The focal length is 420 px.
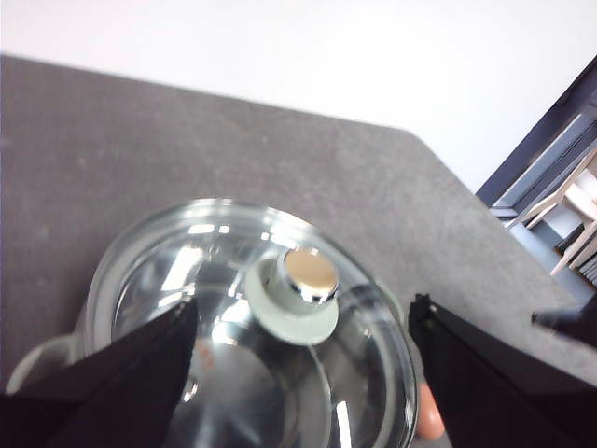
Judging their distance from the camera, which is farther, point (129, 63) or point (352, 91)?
point (352, 91)

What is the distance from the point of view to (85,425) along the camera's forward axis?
7.6cm

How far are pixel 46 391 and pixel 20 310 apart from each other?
1.134 feet

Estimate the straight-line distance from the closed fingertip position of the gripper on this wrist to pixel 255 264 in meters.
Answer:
0.163

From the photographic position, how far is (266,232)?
37.1cm

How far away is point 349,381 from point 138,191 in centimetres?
34.2

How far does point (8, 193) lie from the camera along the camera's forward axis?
0.438m

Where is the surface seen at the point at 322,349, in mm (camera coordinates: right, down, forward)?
(16, 116, 395)

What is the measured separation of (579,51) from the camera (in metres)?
1.301

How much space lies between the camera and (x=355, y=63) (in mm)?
918

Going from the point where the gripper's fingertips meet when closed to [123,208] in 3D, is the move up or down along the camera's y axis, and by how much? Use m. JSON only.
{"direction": "up", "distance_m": 0.046}

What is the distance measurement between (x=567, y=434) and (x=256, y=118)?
0.798m

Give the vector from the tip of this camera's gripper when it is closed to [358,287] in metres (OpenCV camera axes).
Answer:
(0.047, 0.029, 0.242)

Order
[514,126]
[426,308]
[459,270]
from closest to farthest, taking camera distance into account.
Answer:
[426,308] → [459,270] → [514,126]

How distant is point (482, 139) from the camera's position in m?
1.421

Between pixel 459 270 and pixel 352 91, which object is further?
pixel 352 91

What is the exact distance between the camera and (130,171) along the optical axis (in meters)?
0.549

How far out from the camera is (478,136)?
4.586 feet

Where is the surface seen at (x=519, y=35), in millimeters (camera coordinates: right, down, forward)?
(552, -491, 1100)

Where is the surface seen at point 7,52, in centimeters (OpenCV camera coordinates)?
(-41.8, -24.2, 59.3)

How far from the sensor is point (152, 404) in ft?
0.331

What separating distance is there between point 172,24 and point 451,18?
61.5cm

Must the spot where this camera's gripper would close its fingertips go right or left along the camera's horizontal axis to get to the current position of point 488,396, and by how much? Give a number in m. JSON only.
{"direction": "right", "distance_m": 0.039}

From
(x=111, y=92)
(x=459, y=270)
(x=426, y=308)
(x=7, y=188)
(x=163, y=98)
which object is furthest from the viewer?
(x=459, y=270)

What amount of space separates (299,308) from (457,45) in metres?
0.971

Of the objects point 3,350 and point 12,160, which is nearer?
point 3,350

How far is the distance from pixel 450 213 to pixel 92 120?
0.700 meters
